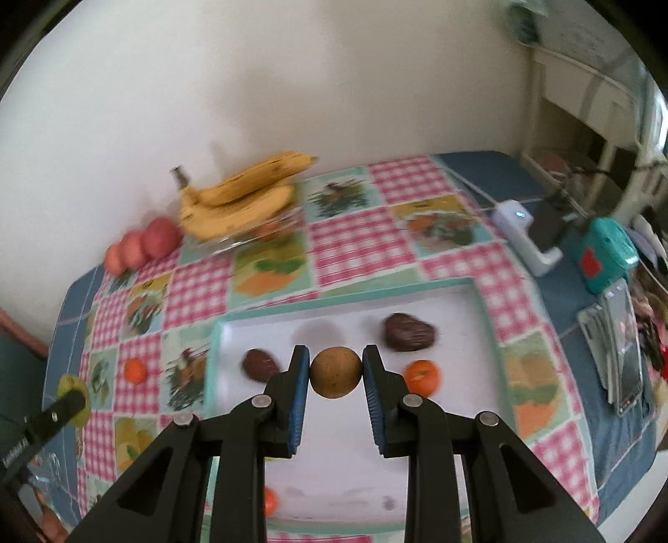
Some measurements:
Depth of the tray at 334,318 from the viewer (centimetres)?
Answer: 27.8
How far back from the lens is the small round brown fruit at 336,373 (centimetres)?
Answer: 10.8
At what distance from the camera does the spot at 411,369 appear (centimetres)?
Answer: 20.9
